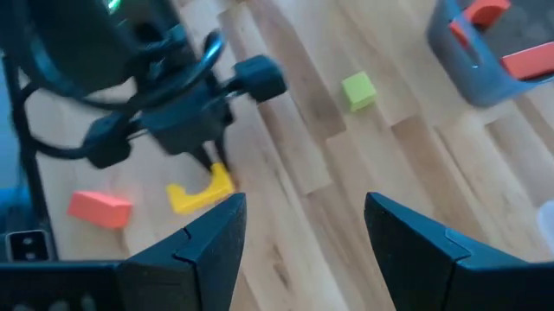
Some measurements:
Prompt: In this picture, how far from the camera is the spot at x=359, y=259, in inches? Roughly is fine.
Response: 12

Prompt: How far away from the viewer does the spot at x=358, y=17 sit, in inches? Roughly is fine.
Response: 14

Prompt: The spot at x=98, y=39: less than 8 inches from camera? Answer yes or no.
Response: yes

